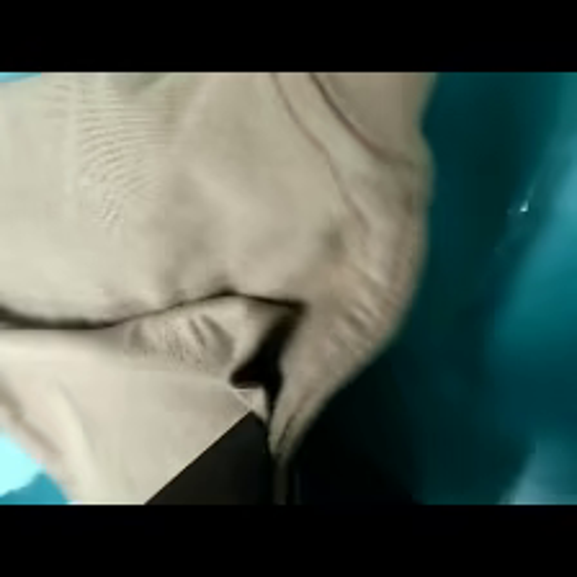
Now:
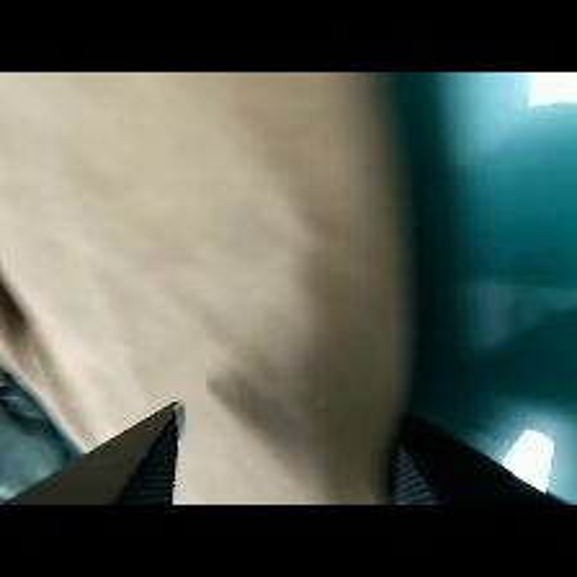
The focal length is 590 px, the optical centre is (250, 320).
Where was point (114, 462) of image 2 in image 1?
on the gripper
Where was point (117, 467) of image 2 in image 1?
on the gripper
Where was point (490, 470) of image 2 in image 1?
on the gripper
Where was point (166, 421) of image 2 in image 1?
on the gripper
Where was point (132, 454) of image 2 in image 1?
on the gripper
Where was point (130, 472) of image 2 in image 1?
on the gripper
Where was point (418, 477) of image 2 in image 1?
on the gripper
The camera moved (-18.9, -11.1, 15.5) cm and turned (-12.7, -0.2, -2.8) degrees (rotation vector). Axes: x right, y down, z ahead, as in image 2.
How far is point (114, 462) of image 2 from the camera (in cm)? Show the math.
Match in image 1: it moves with the camera, so can't triangulate
Estimated depth ~ 12.5 cm
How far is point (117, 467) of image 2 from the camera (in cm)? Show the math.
Match in image 1: it moves with the camera, so can't triangulate
Estimated depth ~ 12.3 cm
